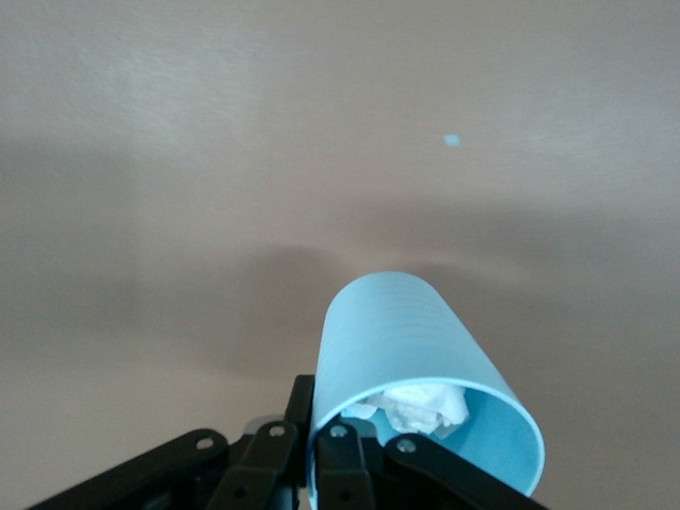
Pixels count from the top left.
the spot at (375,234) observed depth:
25.9 cm
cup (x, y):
(403,351)
